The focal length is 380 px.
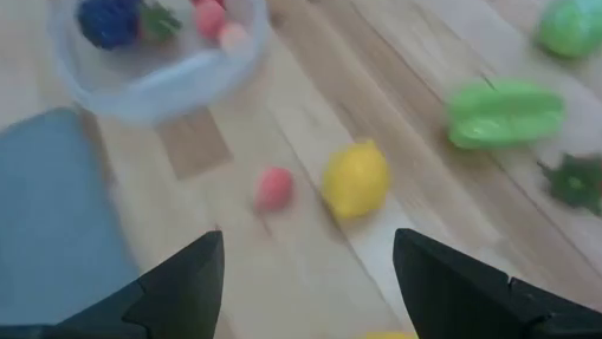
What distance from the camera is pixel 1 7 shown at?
398 mm

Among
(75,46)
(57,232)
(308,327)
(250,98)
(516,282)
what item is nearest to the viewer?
(516,282)

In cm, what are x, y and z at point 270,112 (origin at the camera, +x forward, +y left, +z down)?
(31.4, 2.6, -4.6)

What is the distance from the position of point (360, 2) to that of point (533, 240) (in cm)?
24.8

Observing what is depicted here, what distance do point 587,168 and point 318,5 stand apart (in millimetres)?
253

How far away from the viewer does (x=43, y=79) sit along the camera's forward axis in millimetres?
346

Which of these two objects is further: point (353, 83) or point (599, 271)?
point (353, 83)

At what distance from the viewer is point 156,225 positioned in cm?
27.4

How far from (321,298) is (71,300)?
163 mm

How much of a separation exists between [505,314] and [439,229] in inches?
8.22

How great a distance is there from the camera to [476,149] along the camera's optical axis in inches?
10.75

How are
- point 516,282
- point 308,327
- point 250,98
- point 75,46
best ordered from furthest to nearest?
point 75,46 > point 250,98 > point 308,327 > point 516,282

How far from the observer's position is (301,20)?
361 mm

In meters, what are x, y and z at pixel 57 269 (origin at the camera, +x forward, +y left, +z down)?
(0.248, 0.166, 0.068)

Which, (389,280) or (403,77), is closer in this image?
(389,280)

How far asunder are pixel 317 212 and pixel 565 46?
8.89 inches

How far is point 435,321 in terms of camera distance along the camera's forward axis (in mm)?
85

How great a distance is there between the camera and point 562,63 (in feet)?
1.053

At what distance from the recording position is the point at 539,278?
246 millimetres

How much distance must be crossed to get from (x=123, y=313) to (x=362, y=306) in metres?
0.205

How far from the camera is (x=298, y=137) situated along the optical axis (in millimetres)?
302

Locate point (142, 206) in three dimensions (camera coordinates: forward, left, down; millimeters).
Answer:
(281, 119, 28)

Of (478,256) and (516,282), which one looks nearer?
(516,282)
